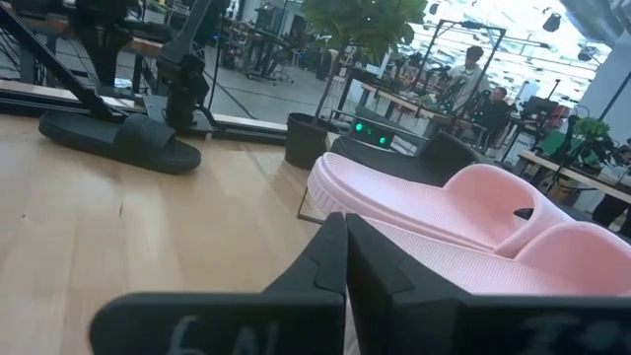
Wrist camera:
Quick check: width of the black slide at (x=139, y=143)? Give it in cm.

6.7 cm

